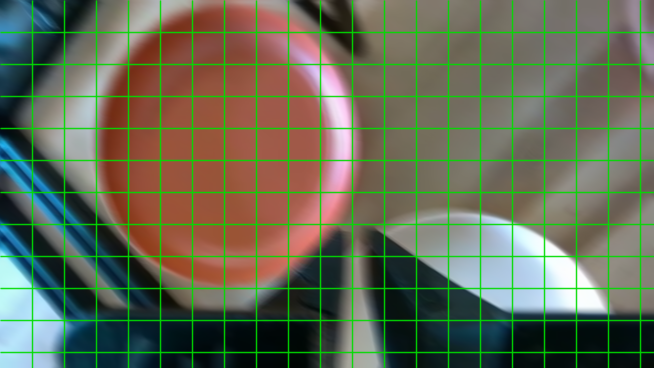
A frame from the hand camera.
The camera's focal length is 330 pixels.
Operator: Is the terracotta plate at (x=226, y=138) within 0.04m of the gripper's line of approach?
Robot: No
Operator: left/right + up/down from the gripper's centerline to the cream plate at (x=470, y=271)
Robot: Right 0.088m, then down 0.078m
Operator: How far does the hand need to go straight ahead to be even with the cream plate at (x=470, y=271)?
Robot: 0.099m
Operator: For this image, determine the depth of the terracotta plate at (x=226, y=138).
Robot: 0.260m
